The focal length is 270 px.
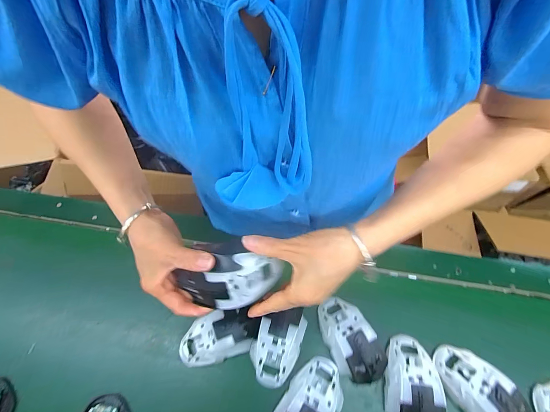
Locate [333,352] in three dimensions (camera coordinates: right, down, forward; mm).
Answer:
(81, 204, 378)

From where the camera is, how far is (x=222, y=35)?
5.69 inches

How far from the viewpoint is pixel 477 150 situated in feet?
0.818

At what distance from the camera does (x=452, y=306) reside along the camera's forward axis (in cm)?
62.9

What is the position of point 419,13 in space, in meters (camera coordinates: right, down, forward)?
(0.067, -0.089, 0.126)

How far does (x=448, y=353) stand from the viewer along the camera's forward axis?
373 millimetres

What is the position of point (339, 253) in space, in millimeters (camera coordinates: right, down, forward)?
(59, 44, 248)

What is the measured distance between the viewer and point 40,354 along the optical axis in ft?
1.301

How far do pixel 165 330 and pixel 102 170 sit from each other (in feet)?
0.819

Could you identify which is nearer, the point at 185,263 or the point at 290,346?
the point at 185,263

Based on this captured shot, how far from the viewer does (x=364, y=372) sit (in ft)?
1.202

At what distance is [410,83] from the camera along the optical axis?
0.146 meters

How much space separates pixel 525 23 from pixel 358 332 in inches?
13.89

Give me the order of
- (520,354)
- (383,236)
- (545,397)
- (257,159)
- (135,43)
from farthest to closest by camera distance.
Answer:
(520,354), (545,397), (383,236), (257,159), (135,43)

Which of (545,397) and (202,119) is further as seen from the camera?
(545,397)

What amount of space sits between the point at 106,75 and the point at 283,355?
0.361 metres

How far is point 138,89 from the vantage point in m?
0.164

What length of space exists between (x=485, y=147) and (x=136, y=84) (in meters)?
0.286

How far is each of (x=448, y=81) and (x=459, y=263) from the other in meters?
0.400

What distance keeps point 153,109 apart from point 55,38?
5.9 cm

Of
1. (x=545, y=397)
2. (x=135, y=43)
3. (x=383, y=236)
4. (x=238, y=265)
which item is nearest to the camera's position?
(x=135, y=43)

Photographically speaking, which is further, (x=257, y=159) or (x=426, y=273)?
(x=426, y=273)

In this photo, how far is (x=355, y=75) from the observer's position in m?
0.142
